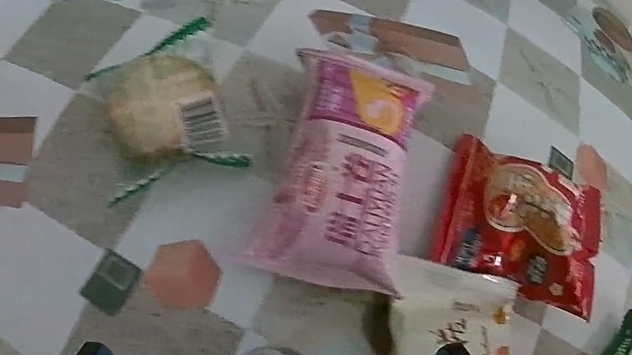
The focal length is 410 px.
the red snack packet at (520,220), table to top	4.0 cm
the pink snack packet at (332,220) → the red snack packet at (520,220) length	8.7 cm
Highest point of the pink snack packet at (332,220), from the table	3.6 cm
